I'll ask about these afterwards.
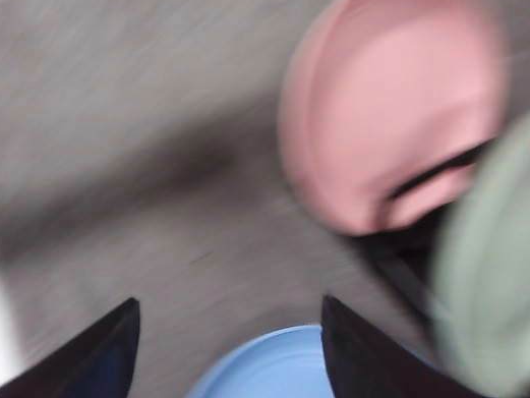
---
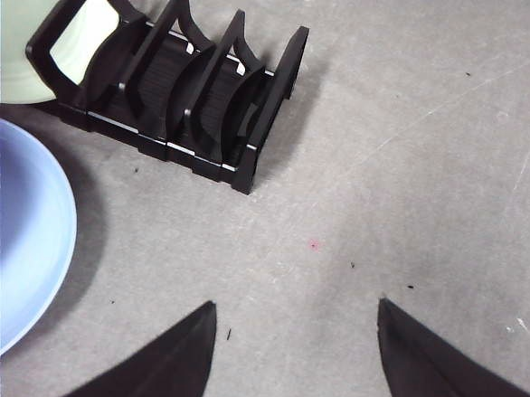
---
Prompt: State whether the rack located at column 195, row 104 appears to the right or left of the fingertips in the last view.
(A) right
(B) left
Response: B

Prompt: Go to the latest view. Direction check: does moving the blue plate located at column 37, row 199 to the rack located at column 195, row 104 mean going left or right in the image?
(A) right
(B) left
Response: A

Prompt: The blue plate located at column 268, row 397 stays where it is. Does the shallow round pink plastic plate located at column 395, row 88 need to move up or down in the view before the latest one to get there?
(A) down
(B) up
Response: A

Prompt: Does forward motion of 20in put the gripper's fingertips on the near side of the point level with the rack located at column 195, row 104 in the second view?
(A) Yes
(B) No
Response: B

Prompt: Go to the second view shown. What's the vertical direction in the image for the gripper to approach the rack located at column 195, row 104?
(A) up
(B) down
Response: A

